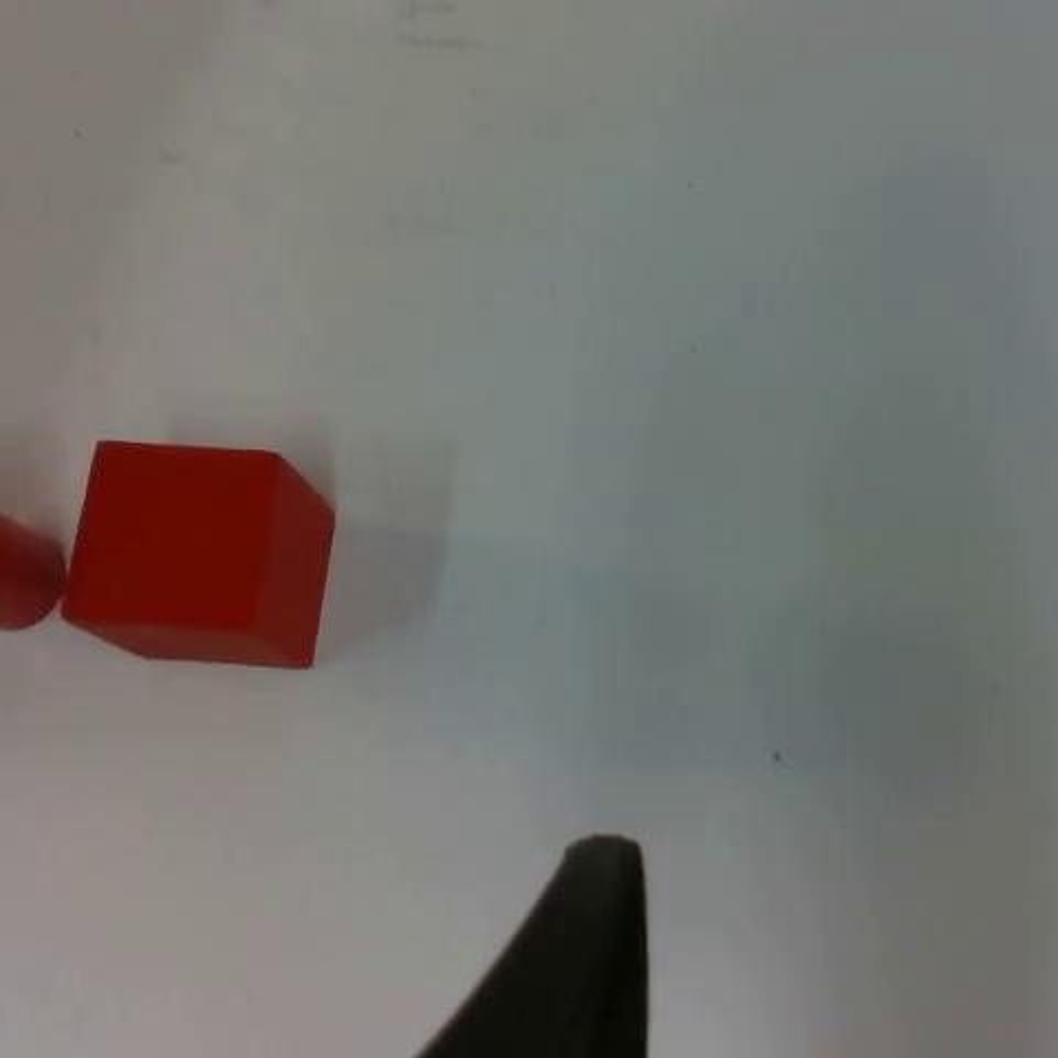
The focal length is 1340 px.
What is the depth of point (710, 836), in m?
0.36
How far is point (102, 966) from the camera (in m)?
0.36
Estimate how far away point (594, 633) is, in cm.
37.7
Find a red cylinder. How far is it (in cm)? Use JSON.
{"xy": [40, 560], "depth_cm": 37.4}
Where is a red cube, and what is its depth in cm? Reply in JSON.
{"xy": [203, 545], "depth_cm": 33.6}
